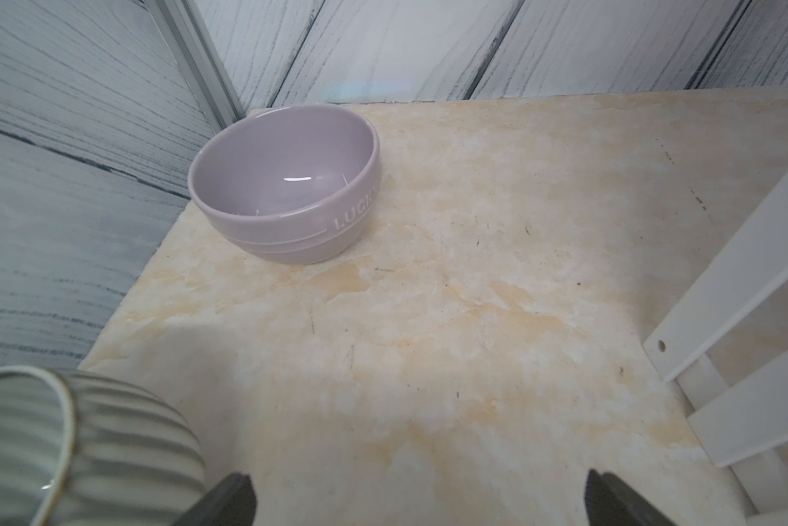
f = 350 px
How far away from the fingertips is the lilac bowl at (x=286, y=174)? Answer in centimeters. Number only.

22.7

